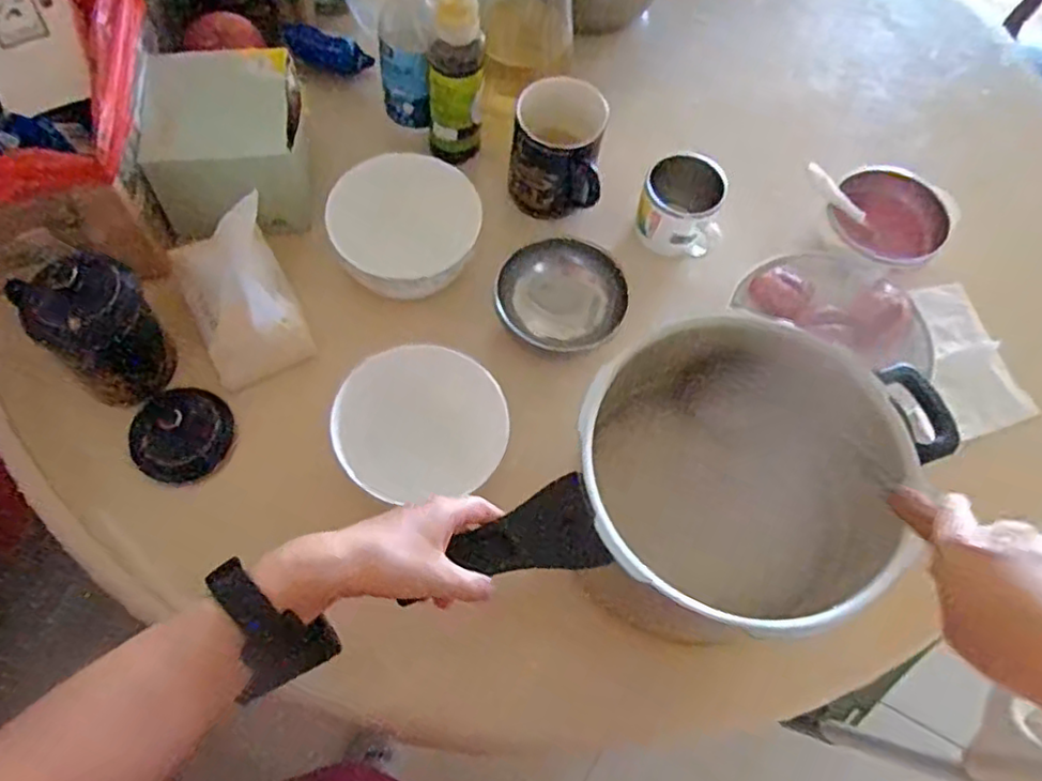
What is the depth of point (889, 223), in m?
0.708
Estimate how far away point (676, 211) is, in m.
0.693
